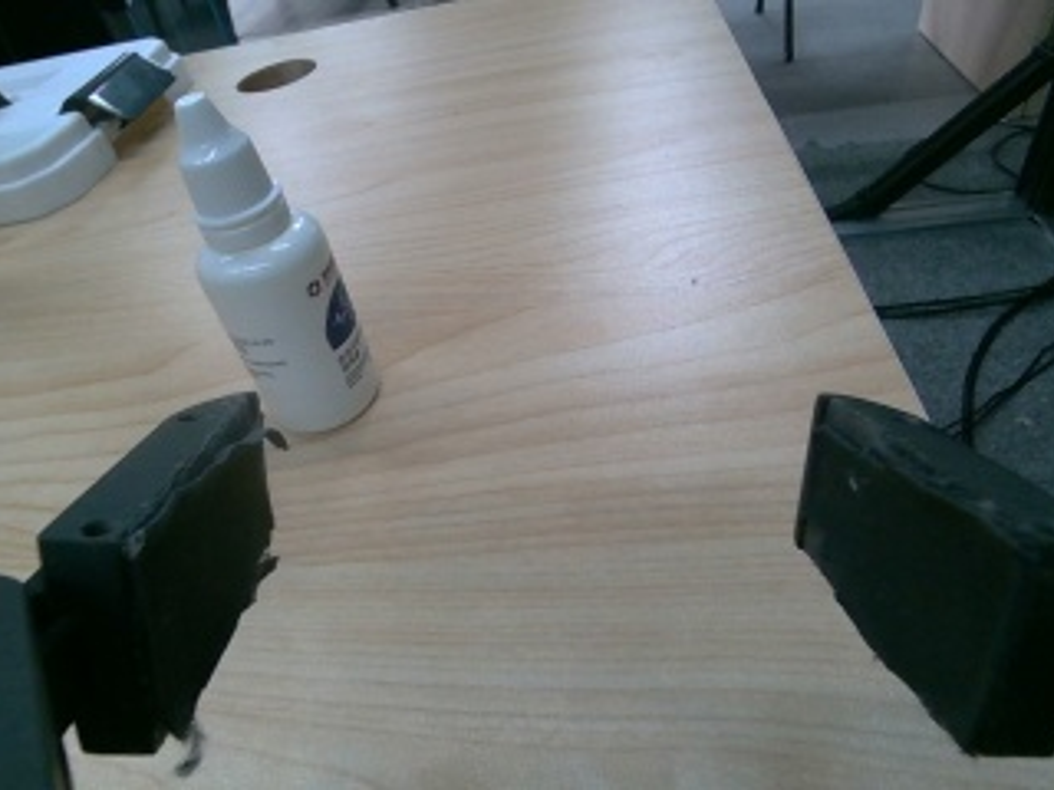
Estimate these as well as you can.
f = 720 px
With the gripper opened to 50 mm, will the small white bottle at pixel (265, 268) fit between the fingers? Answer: yes
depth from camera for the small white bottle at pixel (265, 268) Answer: It's about 15.5 cm away.
